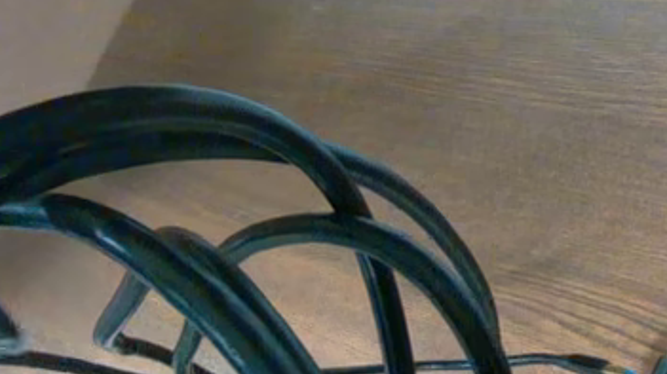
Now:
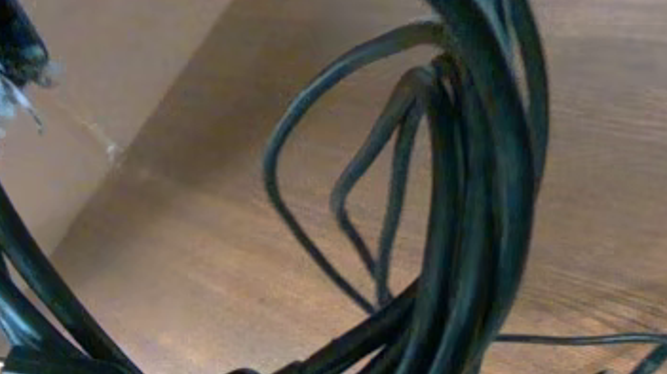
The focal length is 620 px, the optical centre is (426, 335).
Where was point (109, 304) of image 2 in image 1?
[42, 320]
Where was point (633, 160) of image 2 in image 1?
[586, 138]
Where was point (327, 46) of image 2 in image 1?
[253, 19]
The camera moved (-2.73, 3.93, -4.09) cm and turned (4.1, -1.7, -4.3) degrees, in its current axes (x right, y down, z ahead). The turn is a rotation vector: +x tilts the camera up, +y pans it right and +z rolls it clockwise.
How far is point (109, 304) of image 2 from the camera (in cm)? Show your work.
Same point in image 1: (42, 320)
Lens distortion: small
Corrected for the turn = (42, 320) rotated by (-4.1, 1.7, 4.3) degrees = (68, 337)
Parallax in x = 68 - 109 = -41 px
Pixels from centre = 68 - 426 = -358 px
Depth = (focal length * move right - pixels from centre * move ahead) / parallax = (620 * (-2.73) - (-358) * (-4.09)) / (-41) = (-1692.6 - 1464.22) / (-41) = -3156.82 / (-41) = 77.0 cm
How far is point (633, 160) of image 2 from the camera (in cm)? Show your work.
Same point in image 1: (586, 138)
Lens distortion: small
Corrected for the turn = (586, 138) rotated by (-4.1, 1.7, 4.3) degrees = (615, 197)
Parallax in y = 197 - 160 = 37 px
Pixels from centre = 197 - 335 = -138 px
Depth = (focal length * move down - pixels from centre * move ahead) / parallax = (620 * 3.93 - (-138) * (-4.09)) / 37 = (2436.6 - 564.42) / 37 = 1872.18 / 37 = 50.6 cm
